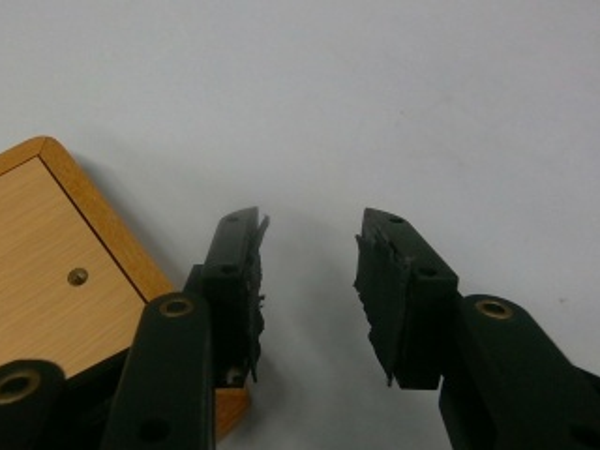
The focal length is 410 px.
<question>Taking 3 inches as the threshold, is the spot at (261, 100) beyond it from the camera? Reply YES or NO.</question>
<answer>YES.</answer>
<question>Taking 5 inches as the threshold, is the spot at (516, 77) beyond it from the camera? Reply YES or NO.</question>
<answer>YES.</answer>
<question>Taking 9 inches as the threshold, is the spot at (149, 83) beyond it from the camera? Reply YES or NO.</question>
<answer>NO.</answer>
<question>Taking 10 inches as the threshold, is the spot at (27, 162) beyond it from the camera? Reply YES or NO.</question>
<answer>NO.</answer>
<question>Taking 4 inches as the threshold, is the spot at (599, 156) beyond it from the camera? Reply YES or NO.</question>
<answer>YES.</answer>
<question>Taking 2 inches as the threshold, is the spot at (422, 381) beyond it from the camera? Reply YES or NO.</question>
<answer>YES.</answer>
